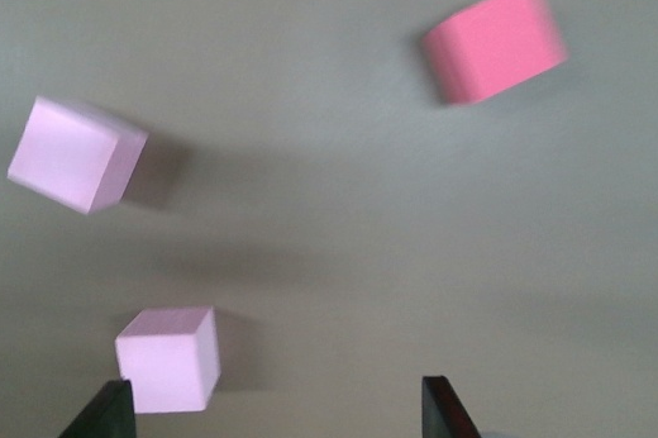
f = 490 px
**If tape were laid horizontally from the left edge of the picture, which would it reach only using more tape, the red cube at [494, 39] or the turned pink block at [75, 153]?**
the red cube

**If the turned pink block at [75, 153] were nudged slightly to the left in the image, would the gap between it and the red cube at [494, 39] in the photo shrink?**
no

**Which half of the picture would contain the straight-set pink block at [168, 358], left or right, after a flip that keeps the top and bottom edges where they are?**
right

